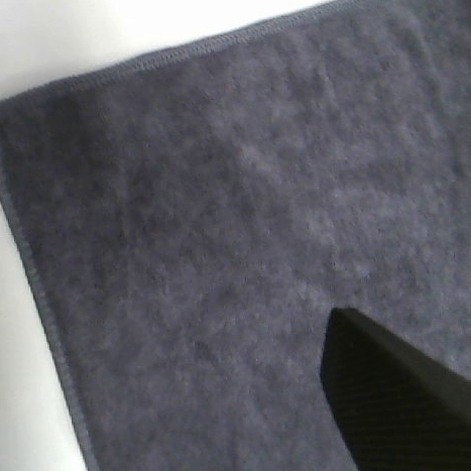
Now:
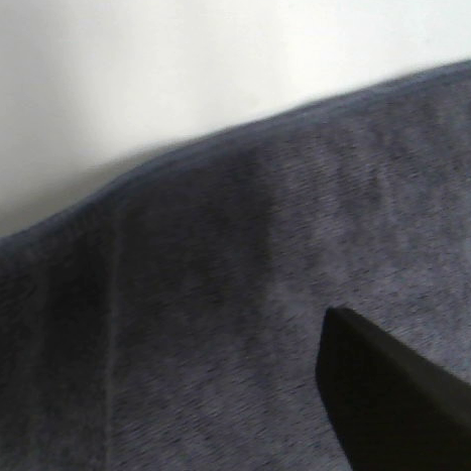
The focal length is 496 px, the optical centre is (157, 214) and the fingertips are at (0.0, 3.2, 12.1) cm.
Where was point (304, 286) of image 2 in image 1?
[271, 150]
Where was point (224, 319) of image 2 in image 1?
[214, 168]
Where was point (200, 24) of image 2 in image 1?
out of view
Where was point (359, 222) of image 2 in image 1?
[308, 106]
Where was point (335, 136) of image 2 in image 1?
[281, 43]
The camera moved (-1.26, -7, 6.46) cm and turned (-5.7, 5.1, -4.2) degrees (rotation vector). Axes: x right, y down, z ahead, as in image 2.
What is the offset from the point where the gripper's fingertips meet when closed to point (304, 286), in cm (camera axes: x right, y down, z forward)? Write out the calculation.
Match in image 1: (271, 150)
Lens distortion: small
Without the rotation = (271, 150) rotated by (5.7, -5.1, 4.2) degrees = (233, 108)
Shift in y = 108 − 286 = -178 px
Pixels from centre = 108 − 214 = -106 px
Depth = (focal length × move down − pixels from centre × move ahead) / shift = (496 × (-7) − (-106) × 6.46) / (-178) = (-3472 − (-684.76)) / (-178) = -2787.24 / (-178) = 15.7 cm
Right of the camera = (x − centre x) × depth / focal length = (304 − 157) × 15.7 / 496 = 4.7 cm
Down from the camera = (y − centre y) × depth / focal length = (286 − 214) × 15.7 / 496 = 2.3 cm
Offset = (right, down, depth) − fingertips = (4.7, 2.3, 15.7) − (0.0, 3.2, 12.1) = (4.7, -0.9, 3.6) cm
Between the fingers? no
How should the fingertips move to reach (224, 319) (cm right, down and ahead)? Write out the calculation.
Match in image 1: (214, 168)
Lens distortion: small
Without the rotation = (214, 168) rotated by (5.7, -5.1, 4.2) degrees = (175, 121)
Shift in y = 121 − 319 = -198 px
Pixels from centre = 121 − 214 = -93 px
Depth = (focal length × move down − pixels from centre × move ahead) / shift = (496 × (-7) − (-93) × 6.46) / (-198) = (-3472 − (-600.78)) / (-198) = -2871.22 / (-198) = 14.5 cm
Right of the camera = (x − centre x) × depth / focal length = (224 − 157) × 14.5 / 496 = 2.0 cm
Down from the camera = (y − centre y) × depth / focal length = (319 − 214) × 14.5 / 496 = 3.1 cm
Offset = (right, down, depth) − fingertips = (2.0, 3.1, 14.5) − (0.0, 3.2, 12.1) = (2.0, -0.1, 2.4) cm
Between the fingers? no
